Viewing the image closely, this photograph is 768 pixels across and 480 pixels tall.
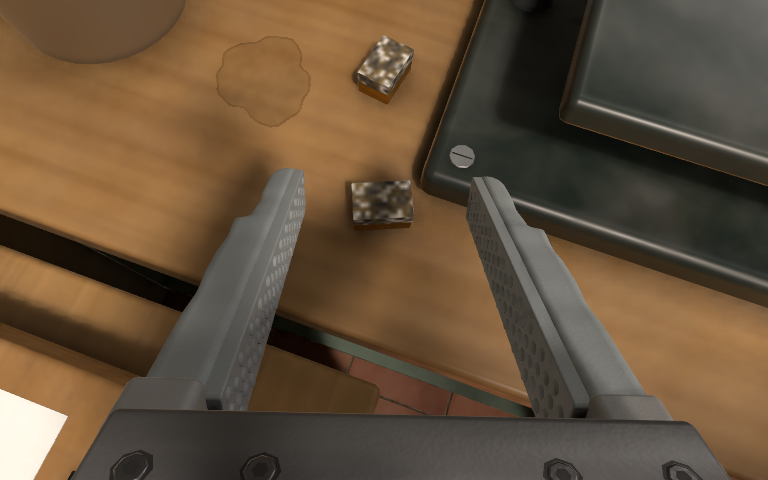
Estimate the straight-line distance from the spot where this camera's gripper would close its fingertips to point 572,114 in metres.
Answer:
0.105

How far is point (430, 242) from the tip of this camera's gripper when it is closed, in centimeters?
12.6

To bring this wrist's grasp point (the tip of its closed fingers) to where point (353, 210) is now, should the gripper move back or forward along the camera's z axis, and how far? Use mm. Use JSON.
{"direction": "forward", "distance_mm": 105}

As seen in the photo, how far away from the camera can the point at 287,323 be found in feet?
3.353

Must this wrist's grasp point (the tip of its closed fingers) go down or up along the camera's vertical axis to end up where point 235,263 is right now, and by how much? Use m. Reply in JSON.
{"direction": "down", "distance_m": 0.023}

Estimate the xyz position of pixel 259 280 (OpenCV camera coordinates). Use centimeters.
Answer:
(-2.9, 0.9, 10.4)

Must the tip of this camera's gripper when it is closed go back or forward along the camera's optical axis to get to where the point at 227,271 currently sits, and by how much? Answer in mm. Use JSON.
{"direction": "back", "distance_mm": 62}

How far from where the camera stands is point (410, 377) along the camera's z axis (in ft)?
3.567

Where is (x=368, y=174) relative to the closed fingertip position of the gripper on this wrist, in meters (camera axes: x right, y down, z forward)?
(-0.011, -0.027, 0.135)

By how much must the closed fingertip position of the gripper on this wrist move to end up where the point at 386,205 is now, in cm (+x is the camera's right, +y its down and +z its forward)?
(0.0, -0.4, 10.6)

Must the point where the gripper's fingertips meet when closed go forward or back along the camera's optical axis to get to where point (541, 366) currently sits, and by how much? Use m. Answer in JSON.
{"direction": "back", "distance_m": 0.074}

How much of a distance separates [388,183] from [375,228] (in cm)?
3.0

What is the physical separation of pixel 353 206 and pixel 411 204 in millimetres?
35

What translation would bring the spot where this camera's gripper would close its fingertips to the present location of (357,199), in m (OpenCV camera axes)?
(-0.017, -0.007, 0.107)

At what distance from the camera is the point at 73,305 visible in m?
0.268

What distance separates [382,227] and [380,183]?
28mm

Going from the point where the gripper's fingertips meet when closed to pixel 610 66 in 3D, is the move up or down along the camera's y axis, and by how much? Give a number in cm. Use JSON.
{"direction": "up", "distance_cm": 6.3}

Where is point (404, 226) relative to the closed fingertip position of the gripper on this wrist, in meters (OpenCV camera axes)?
(0.012, 0.008, 0.120)

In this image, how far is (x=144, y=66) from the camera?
325 mm

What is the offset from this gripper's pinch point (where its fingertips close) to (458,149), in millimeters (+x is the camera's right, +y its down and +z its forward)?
(44, -38, 108)
